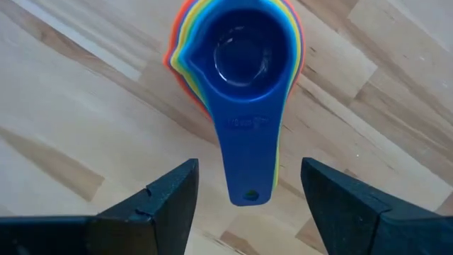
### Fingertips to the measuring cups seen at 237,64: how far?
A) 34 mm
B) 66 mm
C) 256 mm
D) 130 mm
B

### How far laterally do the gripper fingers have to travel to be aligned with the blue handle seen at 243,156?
left 2 mm

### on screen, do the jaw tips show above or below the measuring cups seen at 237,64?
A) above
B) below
B

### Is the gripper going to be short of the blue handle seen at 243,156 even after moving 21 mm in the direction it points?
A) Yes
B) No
A

